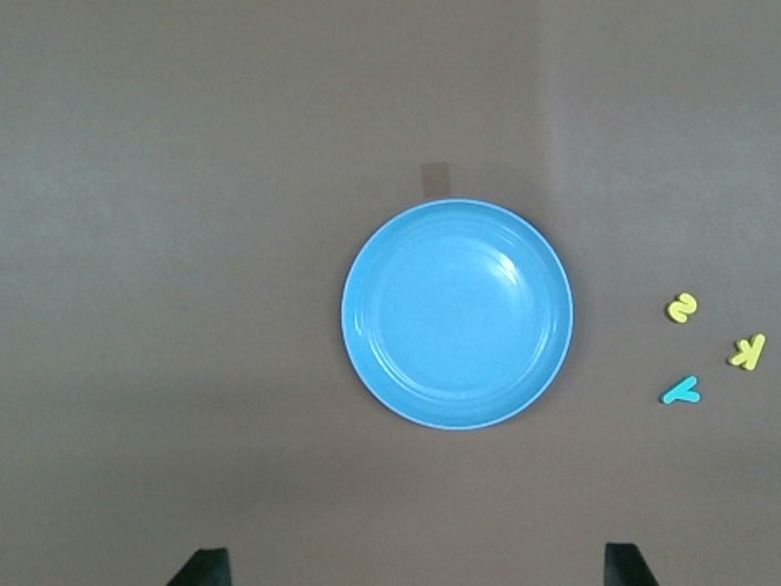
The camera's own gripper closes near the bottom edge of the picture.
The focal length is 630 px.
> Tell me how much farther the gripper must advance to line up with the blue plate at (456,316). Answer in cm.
39.7
